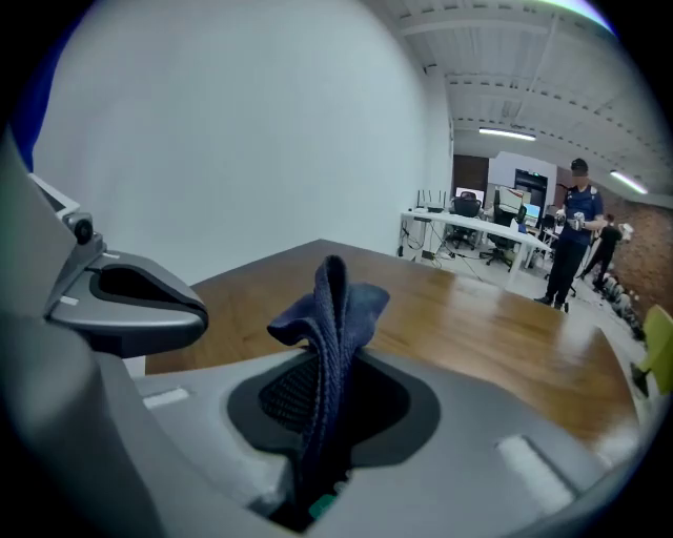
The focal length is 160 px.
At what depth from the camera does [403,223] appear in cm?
139.3

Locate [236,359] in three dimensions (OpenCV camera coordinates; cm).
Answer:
(-16.9, 15.5, 21.4)

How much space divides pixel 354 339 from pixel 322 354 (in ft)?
0.077

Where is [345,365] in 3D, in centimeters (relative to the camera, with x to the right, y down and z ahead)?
(0.4, 5.5, 8.0)

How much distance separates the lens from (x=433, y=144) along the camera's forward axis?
1.529m

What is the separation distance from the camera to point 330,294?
0.104 metres

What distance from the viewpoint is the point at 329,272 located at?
0.373 feet

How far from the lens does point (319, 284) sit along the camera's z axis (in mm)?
106

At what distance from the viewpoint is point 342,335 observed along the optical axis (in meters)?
0.093

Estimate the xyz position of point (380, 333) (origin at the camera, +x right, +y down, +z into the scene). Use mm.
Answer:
(78, 125, 278)

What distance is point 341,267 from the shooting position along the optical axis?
0.381 feet

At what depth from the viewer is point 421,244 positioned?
4.812ft

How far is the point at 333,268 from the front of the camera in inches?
4.56
